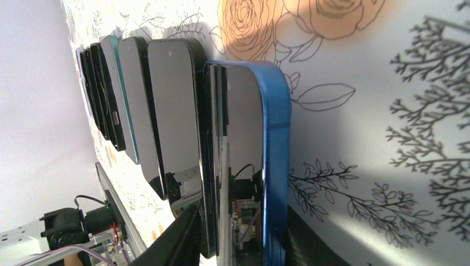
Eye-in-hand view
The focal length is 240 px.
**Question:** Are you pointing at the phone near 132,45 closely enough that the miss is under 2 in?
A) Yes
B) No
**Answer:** B

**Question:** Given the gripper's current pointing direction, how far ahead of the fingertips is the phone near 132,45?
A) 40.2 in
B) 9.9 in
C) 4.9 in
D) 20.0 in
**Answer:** C

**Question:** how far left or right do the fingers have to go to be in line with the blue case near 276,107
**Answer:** right: 0.4 in

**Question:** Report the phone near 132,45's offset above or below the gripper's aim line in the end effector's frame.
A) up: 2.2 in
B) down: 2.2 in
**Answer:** A

